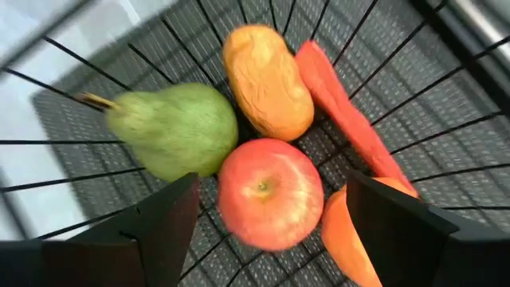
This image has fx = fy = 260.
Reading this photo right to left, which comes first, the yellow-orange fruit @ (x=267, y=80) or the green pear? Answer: the yellow-orange fruit
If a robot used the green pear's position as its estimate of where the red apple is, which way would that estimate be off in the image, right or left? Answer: left
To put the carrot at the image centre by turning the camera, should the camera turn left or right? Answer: right
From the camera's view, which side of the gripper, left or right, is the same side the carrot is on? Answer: right
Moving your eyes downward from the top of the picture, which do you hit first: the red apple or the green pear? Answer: the green pear
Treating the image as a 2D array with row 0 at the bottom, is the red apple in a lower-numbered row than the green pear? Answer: yes
